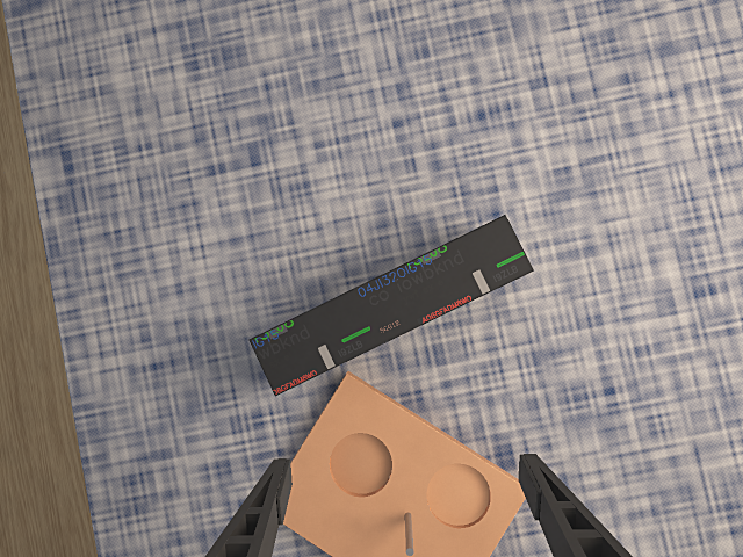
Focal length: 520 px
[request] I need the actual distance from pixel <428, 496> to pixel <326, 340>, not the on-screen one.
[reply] 126 mm
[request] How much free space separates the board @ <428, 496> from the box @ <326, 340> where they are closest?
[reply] 9 mm
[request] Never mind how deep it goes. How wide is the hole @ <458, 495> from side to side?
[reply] 39 mm
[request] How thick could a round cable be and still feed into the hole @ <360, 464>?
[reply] 39 mm
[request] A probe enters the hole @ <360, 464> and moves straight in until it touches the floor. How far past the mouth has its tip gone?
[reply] 6 mm
